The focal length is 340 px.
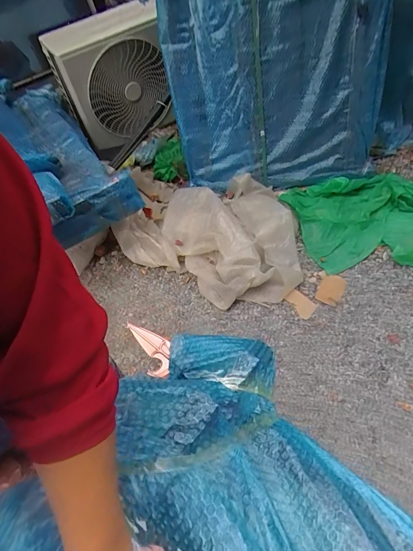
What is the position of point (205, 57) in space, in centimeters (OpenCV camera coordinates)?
(-0.3, -74.9, 116.9)

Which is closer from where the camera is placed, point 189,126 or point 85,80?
point 189,126

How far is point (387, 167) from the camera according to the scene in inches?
66.47

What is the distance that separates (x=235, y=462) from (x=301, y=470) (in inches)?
3.83

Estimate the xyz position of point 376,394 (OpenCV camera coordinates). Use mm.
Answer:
(555, 388, 1113)

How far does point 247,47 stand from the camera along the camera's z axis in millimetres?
1158

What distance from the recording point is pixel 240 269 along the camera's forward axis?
1.259 metres

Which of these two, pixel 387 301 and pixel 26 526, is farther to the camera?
pixel 387 301

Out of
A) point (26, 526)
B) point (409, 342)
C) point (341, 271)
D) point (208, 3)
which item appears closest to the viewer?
point (26, 526)

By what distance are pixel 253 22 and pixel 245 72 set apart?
0.477 feet

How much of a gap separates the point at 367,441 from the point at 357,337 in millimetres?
335

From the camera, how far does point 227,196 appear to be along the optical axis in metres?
1.497

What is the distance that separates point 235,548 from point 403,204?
1.445 m

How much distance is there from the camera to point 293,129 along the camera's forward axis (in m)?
1.380

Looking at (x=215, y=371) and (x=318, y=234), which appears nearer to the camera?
(x=215, y=371)

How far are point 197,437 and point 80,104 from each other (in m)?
1.599

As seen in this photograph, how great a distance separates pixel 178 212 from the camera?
56.97 inches

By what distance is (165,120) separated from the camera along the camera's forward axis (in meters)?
1.657

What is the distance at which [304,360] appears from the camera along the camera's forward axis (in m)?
1.199

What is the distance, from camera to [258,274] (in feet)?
4.103

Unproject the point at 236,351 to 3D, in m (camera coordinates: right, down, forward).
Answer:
(0.050, 0.126, 0.565)

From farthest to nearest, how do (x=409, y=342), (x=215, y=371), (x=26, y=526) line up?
(x=409, y=342) > (x=215, y=371) > (x=26, y=526)

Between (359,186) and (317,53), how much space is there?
57.4 cm
